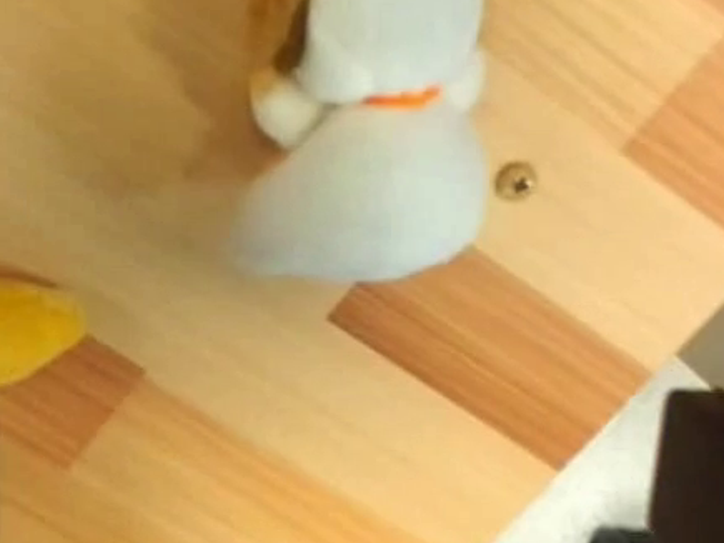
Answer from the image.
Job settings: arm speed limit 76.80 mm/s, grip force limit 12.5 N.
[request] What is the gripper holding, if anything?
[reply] Can't tell; no grip is clearly visible
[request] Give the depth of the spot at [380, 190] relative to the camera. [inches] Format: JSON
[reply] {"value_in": 8.3}
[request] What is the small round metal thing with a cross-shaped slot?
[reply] A screw head
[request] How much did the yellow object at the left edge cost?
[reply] Can't tell from the photo
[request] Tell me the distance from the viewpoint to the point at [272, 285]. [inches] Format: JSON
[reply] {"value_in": 9.6}
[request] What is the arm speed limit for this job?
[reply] The arm speed limit is 76.80 mm/s.
